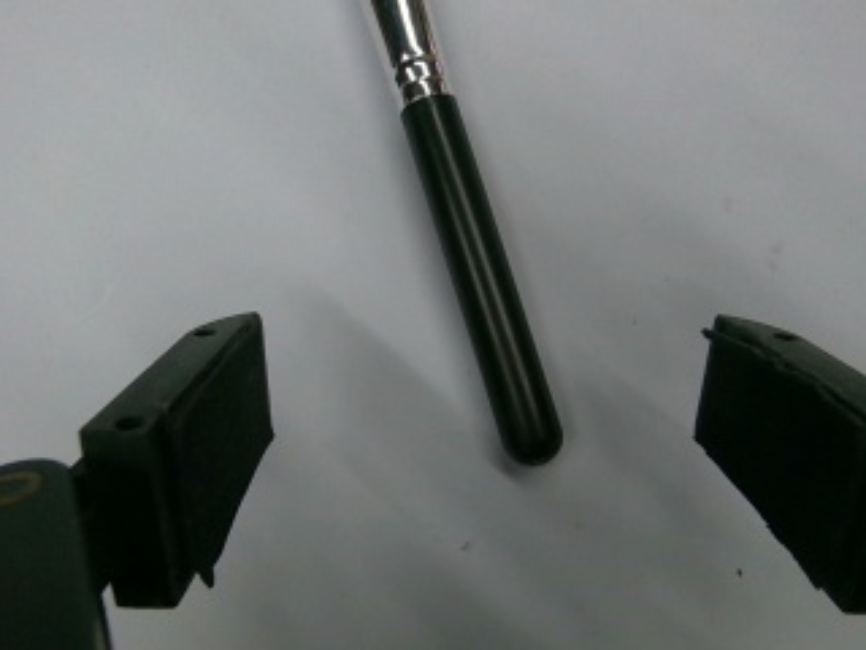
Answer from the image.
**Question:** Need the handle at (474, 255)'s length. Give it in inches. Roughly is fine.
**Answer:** 3

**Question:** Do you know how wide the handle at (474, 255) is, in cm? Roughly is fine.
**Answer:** 1

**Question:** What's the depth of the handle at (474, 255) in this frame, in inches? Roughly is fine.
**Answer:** 4

